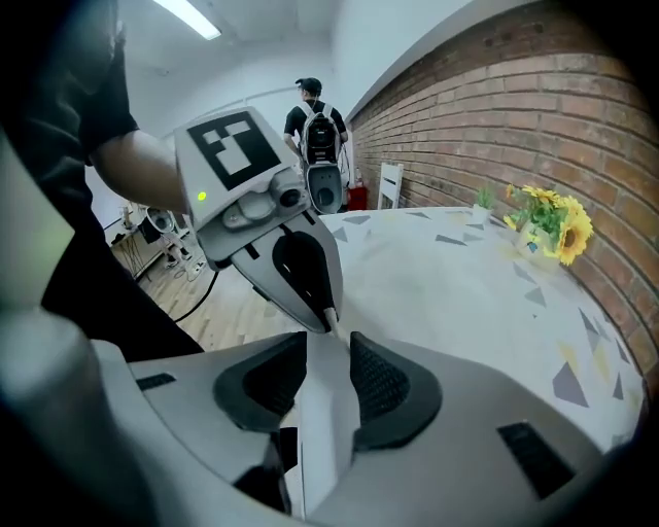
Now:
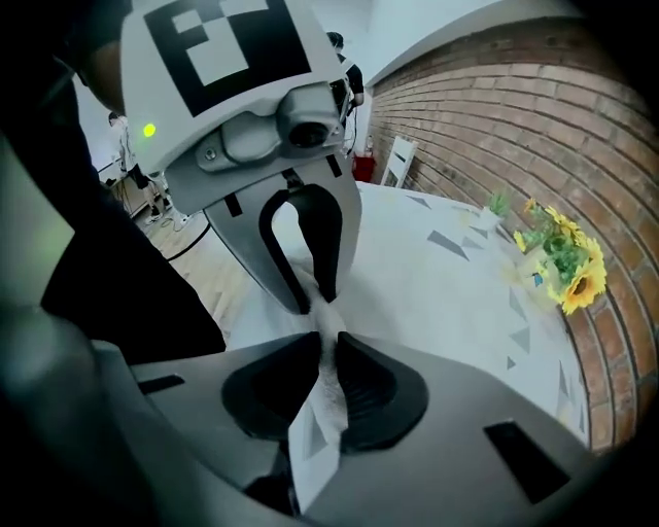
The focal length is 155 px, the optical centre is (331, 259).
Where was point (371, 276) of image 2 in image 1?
[402, 276]
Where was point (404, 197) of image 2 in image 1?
[404, 214]
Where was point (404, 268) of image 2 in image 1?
[424, 265]
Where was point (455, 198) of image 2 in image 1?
[447, 204]
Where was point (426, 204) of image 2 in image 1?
[426, 216]
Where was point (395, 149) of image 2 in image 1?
[384, 175]
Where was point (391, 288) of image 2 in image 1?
[420, 281]
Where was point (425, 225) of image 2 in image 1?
[429, 233]
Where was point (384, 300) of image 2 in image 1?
[417, 289]
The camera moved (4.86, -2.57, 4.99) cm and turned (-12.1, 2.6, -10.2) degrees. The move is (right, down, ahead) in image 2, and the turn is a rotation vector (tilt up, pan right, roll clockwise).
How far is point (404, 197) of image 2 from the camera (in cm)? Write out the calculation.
Match in image 1: (404, 214)
Lens distortion: too large to triangulate
Estimated depth ≈ 35.7 cm
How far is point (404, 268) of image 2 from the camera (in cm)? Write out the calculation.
Match in image 1: (424, 265)
Lens distortion: too large to triangulate
Estimated depth ≈ 19.7 cm
